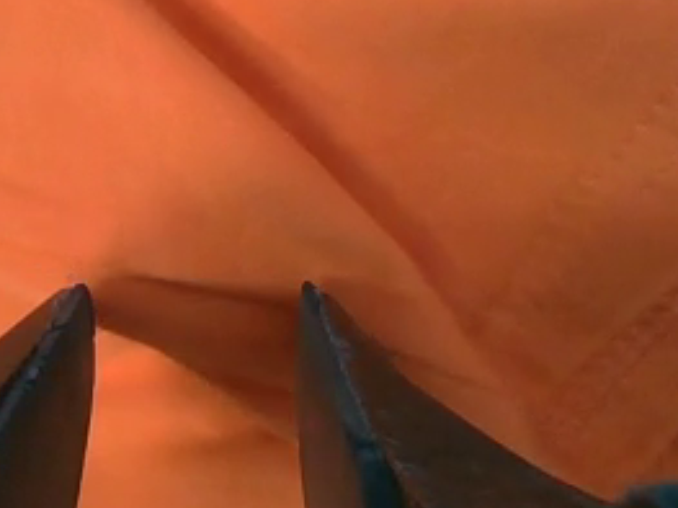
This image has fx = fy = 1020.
* **range to the surface at (x=96, y=321) (cm):** 17.1
* **the surface at (x=70, y=385) distance from the surface at (x=235, y=148) (cm):** 4.6
* **the surface at (x=70, y=385) depth (cm):** 13.0
* **measured distance the surface at (x=96, y=321) to the surface at (x=88, y=73) (cm):** 4.3
* **the surface at (x=449, y=290) depth (cm):** 16.3
